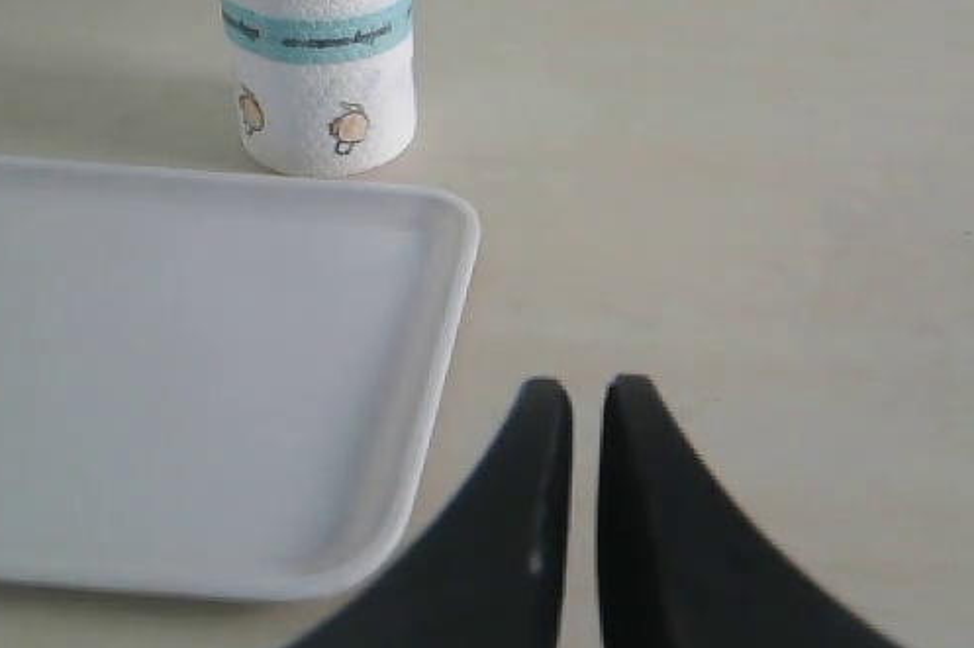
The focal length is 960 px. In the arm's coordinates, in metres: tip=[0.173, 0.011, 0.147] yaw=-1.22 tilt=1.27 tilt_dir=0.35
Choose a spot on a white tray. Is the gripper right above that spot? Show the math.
White tray: at (214, 351)
Spot straight below the gripper: below the image
Error right in the image ≈ -0.135 m
Error up in the image ≈ 0.170 m
Image right, in the arm's axes = (cos(yaw), sin(yaw)) = (cos(-1.22), sin(-1.22)) = (0.344, -0.939)
Image up, in the arm's axes = (-sin(yaw), cos(yaw)) = (0.939, 0.344)
Move = error right × image right + error up × image up = -0.135 × (0.344, -0.939) + 0.170 × (0.939, 0.344) = (0.113, 0.185) m
Target = tip + move = (0.173, 0.011) + (0.113, 0.185) = (0.286, 0.196) m
Length of the move = √(0.113² + 0.185²) = 0.217 m
Lined up (within 0.02 m)? 0.217 ≥ 0.02, so no
